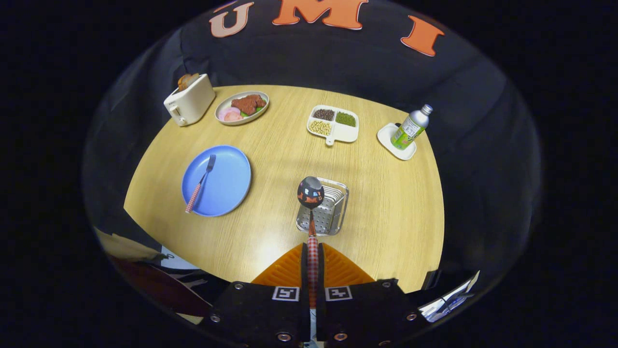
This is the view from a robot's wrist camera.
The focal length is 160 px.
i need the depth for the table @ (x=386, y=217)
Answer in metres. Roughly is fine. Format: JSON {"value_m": 0.34}
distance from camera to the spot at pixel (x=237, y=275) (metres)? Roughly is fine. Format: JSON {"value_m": 0.26}
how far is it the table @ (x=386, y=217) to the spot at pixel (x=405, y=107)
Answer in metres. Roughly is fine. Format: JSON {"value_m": 0.64}
